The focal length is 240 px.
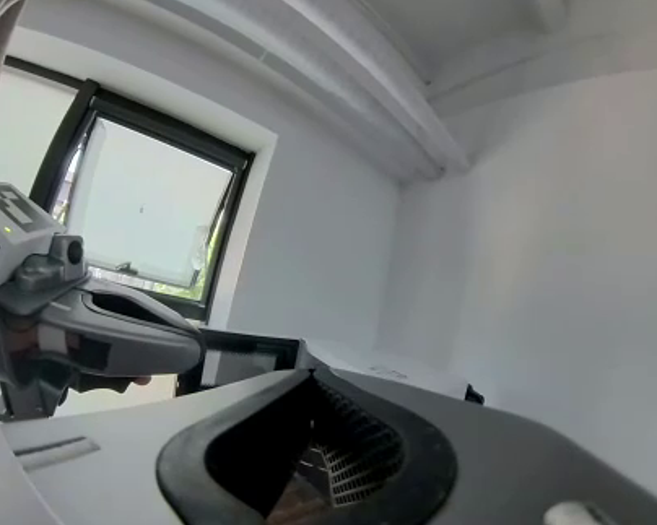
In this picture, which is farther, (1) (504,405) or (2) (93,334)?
(1) (504,405)

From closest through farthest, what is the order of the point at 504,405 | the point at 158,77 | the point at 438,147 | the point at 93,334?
the point at 93,334, the point at 158,77, the point at 504,405, the point at 438,147

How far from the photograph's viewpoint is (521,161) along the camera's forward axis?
1.019m

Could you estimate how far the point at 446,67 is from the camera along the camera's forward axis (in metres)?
1.540

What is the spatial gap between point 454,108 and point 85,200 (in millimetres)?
2238

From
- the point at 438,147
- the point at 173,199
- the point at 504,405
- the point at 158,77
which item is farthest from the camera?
the point at 438,147

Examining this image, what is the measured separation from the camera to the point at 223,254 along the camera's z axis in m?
1.186

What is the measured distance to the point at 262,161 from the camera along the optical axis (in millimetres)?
1141

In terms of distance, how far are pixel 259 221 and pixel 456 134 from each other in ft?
4.286

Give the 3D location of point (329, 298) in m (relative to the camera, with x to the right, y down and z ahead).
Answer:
(0.005, 0.197, 1.342)

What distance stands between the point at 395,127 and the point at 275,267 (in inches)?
38.26

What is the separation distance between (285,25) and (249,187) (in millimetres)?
761

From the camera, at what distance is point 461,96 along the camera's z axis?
1.343 meters

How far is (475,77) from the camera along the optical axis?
1.334m

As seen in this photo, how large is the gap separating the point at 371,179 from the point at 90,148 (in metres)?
1.650

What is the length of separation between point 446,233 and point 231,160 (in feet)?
4.153

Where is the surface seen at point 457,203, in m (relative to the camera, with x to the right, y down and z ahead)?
(0.734, -0.324, 1.292)

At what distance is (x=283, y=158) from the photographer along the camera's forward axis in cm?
112.9

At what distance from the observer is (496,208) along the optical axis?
1.105m

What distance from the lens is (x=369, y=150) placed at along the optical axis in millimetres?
1480

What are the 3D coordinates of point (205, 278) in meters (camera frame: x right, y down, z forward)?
(-0.640, 0.090, 1.191)

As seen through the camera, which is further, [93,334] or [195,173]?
[195,173]

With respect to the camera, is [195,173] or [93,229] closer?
[93,229]
